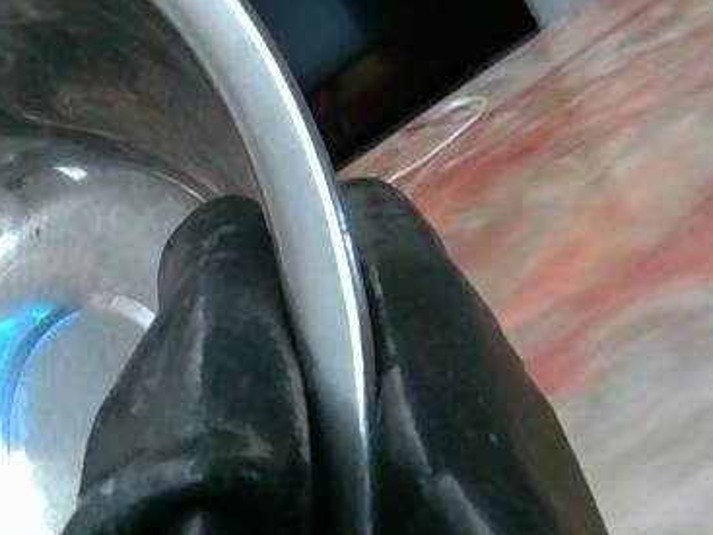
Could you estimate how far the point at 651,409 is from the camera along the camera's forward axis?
1.051ft

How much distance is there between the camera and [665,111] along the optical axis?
529 mm

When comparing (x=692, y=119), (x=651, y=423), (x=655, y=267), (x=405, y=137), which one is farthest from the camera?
(x=405, y=137)

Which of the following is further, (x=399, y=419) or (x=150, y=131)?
(x=150, y=131)

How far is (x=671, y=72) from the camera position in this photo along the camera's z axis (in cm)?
57.3

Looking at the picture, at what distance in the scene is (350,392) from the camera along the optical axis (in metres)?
0.06

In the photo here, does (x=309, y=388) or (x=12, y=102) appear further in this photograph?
(x=12, y=102)

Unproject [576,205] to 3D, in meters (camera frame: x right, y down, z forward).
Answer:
(0.132, -0.038, 0.500)

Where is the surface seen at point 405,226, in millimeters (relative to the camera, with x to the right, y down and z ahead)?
(4, -4, 76)

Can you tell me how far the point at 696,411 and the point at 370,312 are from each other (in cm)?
27.6

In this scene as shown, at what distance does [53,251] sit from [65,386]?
0.02 m

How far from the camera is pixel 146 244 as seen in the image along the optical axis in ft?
0.40

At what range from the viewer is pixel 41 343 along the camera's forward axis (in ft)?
0.43

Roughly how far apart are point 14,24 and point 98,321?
0.155ft

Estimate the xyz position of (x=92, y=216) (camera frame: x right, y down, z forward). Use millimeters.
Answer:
(-44, -8, 127)

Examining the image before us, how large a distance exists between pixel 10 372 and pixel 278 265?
0.292 ft

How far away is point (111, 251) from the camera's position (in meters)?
0.12

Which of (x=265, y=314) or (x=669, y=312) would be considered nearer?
(x=265, y=314)

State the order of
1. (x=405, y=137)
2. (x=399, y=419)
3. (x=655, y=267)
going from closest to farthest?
1. (x=399, y=419)
2. (x=655, y=267)
3. (x=405, y=137)

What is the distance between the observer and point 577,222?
0.48 meters

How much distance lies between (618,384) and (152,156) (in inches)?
10.80

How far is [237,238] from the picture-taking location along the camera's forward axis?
0.07m
